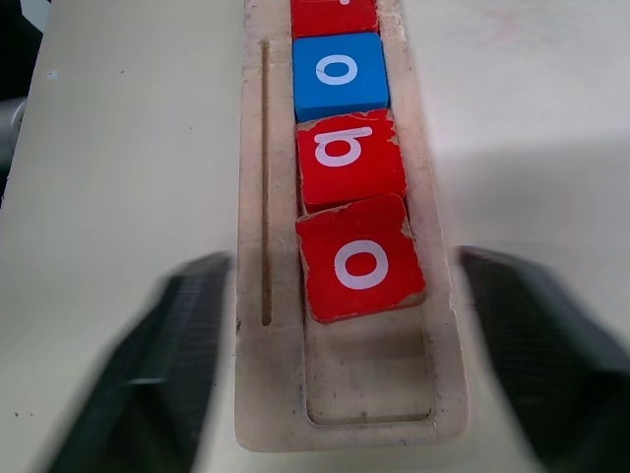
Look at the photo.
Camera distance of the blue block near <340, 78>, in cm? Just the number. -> 13.4
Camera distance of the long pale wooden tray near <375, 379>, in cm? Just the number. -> 10.7
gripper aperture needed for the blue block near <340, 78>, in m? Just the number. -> 0.032
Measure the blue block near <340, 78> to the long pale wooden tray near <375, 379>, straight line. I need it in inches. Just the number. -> 3.9
